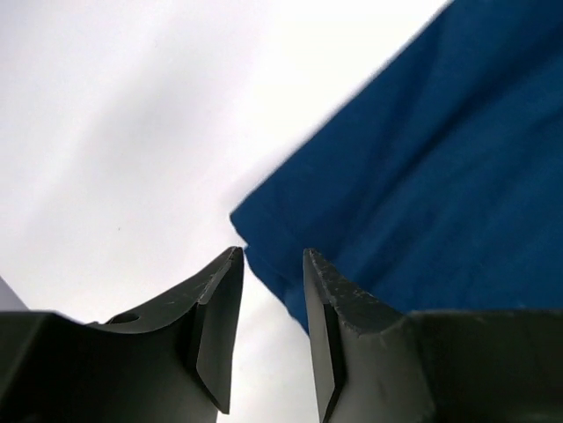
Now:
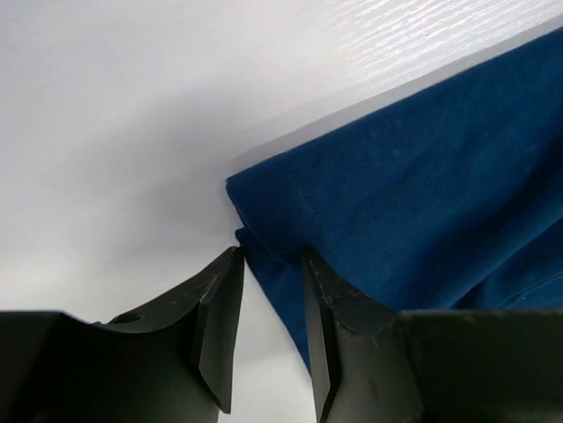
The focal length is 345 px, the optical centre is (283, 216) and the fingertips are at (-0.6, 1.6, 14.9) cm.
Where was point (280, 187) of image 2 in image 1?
[278, 207]
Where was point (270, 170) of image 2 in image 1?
[268, 192]
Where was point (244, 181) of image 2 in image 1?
[247, 208]
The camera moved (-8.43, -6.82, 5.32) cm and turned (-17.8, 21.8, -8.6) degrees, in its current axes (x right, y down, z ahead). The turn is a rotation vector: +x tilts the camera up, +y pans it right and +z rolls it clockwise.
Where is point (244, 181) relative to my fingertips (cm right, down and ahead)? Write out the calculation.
In image 1: (247, 208)
Lens distortion: small
With the camera's turn undone = (247, 208) rotated by (17.8, -21.8, 8.6) degrees = (104, 69)
Disparity in x = 104 − 244 = -140 px
Pixels from centre = 104 − 283 = -179 px
Depth = (focal length × move right − pixels from centre × move ahead) ÷ disparity = (345 × (-8.43) − (-179) × 5.32) ÷ (-140) = (-2908.35 − (-952.28)) ÷ (-140) = -1956.07 ÷ (-140) = 14.0 cm
Right of the camera = (x − centre x) × depth ÷ focal length = (244 − 283) × 14.0 ÷ 345 = -1.6 cm
Down from the camera = (y − centre y) × depth ÷ focal length = (181 − 216) × 14.0 ÷ 345 = -1.4 cm
Offset = (right, down, depth) − fingertips = (-1.6, -1.4, 14.0) − (-0.6, 1.6, 14.9) = (-1.0, -3.0, -0.9) cm
Between the fingers? no
